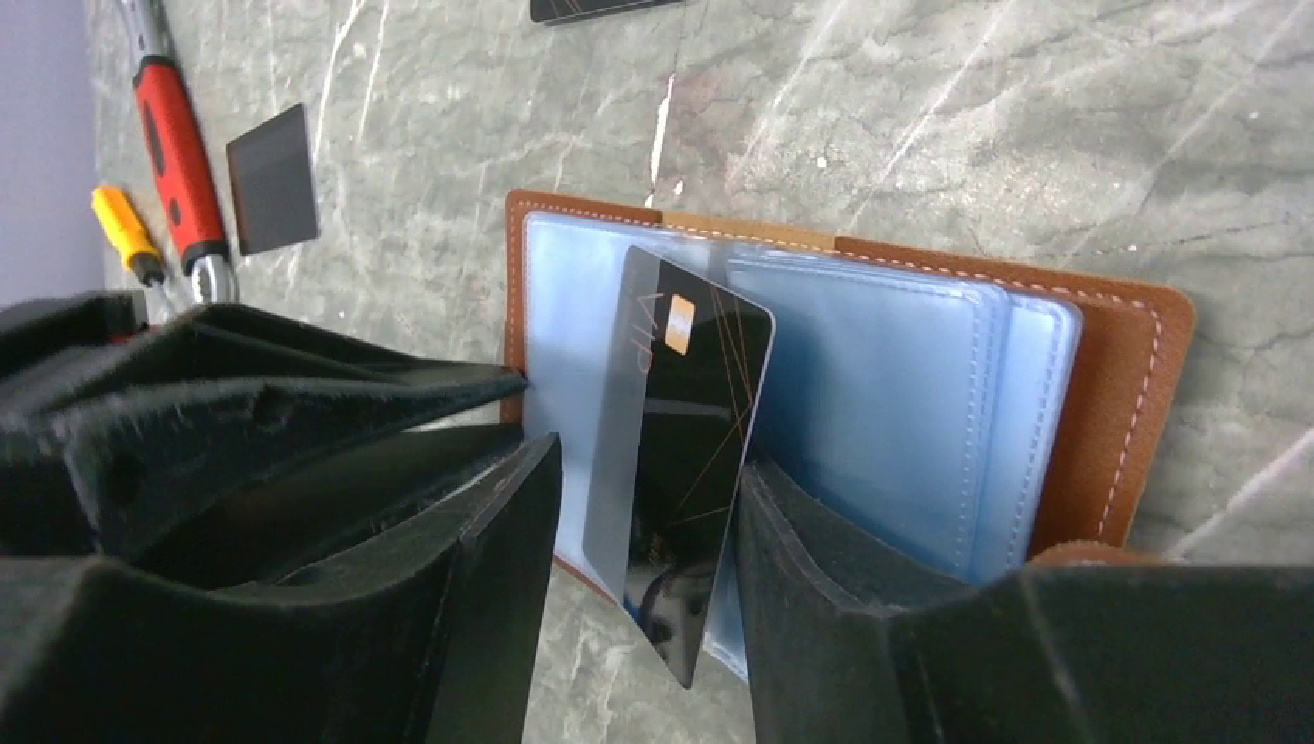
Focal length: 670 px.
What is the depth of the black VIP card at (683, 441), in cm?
14.8
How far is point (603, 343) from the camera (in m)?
0.165
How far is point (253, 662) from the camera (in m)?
0.046
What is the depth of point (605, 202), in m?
0.173
